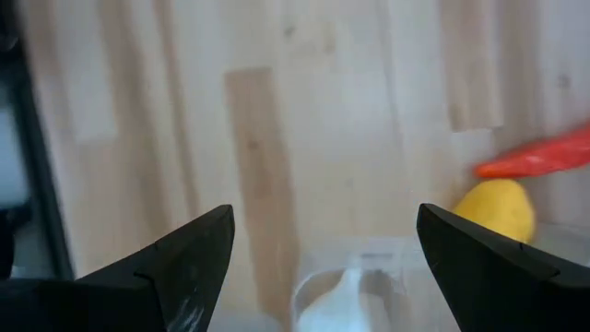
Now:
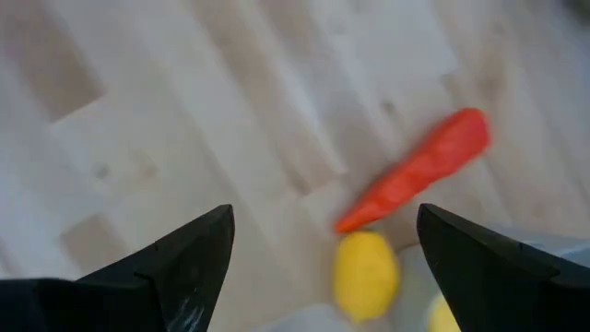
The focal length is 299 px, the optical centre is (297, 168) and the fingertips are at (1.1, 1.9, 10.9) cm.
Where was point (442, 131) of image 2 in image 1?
out of view
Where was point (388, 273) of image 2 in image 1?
[527, 222]
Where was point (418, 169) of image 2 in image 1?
[575, 147]
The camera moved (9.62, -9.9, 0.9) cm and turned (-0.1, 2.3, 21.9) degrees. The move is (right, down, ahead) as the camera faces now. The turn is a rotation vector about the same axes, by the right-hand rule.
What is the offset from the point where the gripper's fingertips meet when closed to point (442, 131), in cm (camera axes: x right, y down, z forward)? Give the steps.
Match in image 1: out of view, so can't triangulate
Depth by eye ≈ 22.5 cm
Right of the camera = (x − centre x) × depth ÷ focal length = (442 − 297) × 22.5 ÷ 299 = 10.9 cm
Down from the camera = (y − centre y) × depth ÷ focal length = (131 − 168) × 22.5 ÷ 299 = -2.8 cm
Offset = (right, down, depth) − fingertips = (10.9, -2.8, 22.5) − (1.1, 1.9, 10.9) = (9.8, -4.7, 11.6) cm
Is that point where the fingertips would close? no
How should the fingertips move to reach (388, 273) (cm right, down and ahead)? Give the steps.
Match in image 1: (527, 222)
Lens distortion: small
Corrected for the turn = (527, 222) rotated by (0.1, -2.3, -21.9) degrees = (512, 135)
Shift in y = 135 − 273 = -138 px
Pixels from centre = 135 − 168 = -33 px
Depth = (focal length × move down − pixels from centre × move ahead) ÷ shift = (299 × (-9.9) − (-33) × 0.9) ÷ (-138) = (-2960.1 − (-29.7)) ÷ (-138) = -2930.4 ÷ (-138) = 21.2 cm
Right of the camera = (x − centre x) × depth ÷ focal length = (388 − 297) × 21.2 ÷ 299 = 6.5 cm
Down from the camera = (y − centre y) × depth ÷ focal length = (273 − 168) × 21.2 ÷ 299 = 7.4 cm
Offset = (right, down, depth) − fingertips = (6.5, 7.4, 21.2) − (1.1, 1.9, 10.9) = (5.4, 5.5, 10.3) cm
Is that point where the fingertips would close? no
